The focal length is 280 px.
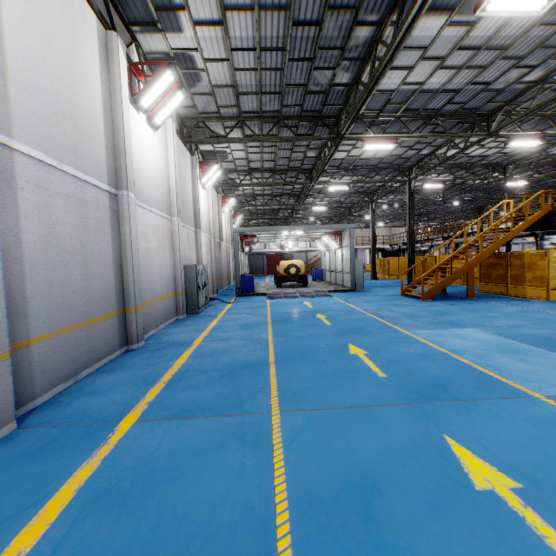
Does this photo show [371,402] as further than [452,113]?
No

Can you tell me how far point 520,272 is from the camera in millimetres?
13680

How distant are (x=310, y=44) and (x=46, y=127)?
27.2 ft

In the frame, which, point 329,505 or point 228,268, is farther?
point 228,268

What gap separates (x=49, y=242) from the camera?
4.80 m

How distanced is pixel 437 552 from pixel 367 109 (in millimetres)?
15178

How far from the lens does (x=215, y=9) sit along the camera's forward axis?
25.3 feet

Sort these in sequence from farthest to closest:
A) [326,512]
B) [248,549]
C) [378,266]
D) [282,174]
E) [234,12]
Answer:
[378,266], [282,174], [234,12], [326,512], [248,549]

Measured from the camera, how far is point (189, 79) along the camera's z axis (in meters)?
10.5

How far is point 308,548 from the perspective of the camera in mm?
2062

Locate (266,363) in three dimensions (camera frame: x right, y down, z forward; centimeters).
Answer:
(-25, 182, 591)

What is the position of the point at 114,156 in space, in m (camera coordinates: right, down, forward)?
(-4.13, -3.06, 7.02)

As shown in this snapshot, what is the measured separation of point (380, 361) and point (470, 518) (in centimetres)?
356

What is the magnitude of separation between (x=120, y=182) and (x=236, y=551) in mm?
7670

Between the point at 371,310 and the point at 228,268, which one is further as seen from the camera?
the point at 228,268

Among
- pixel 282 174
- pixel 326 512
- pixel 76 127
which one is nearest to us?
pixel 326 512

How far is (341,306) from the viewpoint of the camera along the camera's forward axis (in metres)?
13.0

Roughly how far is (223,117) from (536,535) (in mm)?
15397

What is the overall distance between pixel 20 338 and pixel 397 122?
17023mm

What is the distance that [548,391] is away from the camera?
4266 mm

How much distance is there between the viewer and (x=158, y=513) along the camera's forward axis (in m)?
2.40

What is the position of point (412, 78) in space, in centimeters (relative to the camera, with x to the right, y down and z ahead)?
(530, -787, 1097)

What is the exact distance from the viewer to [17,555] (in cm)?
209
